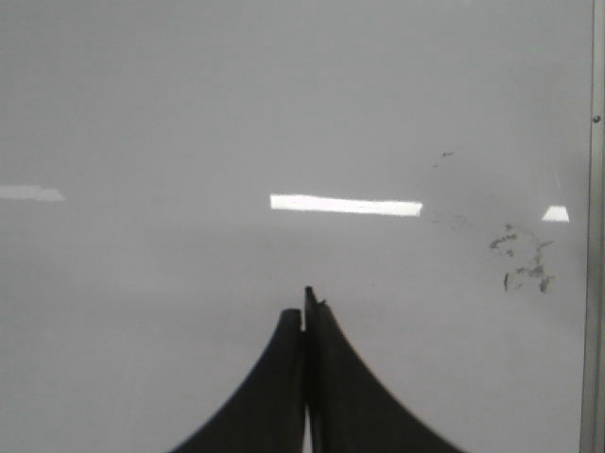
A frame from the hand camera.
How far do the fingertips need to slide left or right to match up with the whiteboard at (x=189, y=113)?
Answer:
left: 9.9 centimeters
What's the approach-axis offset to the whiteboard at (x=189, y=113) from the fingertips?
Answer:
30.4 centimeters
